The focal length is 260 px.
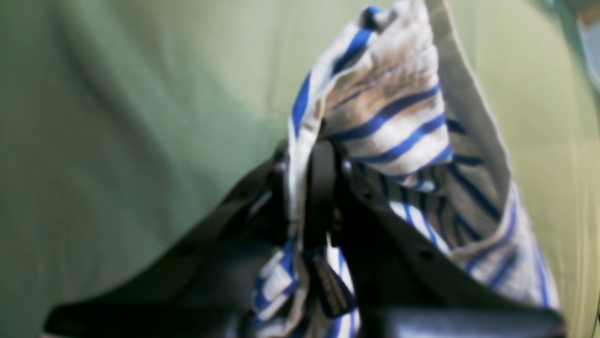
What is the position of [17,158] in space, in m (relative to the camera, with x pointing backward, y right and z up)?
(-0.146, -0.169, 0.008)

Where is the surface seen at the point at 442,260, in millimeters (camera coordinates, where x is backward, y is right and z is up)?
(-62, 34, -22)

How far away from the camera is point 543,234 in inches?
12.33

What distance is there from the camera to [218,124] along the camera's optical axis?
190 mm

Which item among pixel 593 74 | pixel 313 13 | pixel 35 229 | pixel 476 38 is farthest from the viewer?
pixel 593 74

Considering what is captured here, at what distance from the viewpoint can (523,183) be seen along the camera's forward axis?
312 millimetres

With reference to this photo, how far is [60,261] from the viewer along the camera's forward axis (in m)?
0.143

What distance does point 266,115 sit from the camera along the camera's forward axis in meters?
0.205

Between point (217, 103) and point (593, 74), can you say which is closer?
point (217, 103)

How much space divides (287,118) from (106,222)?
142 mm

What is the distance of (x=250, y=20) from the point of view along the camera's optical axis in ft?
0.719

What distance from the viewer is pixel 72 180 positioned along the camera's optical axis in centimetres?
15.3

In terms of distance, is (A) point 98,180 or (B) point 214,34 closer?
(A) point 98,180

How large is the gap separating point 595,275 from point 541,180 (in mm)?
162

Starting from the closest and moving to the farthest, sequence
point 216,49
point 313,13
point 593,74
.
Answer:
point 216,49 < point 313,13 < point 593,74

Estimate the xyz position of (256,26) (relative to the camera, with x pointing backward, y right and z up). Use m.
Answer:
(-0.220, -0.042, 0.126)

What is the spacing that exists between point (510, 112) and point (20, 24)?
48.0 centimetres

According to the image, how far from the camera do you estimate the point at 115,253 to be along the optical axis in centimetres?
15.3

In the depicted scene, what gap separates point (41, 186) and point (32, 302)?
6.4 cm

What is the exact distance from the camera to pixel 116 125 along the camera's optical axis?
167mm

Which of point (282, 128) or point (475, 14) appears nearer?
point (282, 128)

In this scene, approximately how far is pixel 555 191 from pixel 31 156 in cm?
53.2

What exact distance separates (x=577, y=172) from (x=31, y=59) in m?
0.611
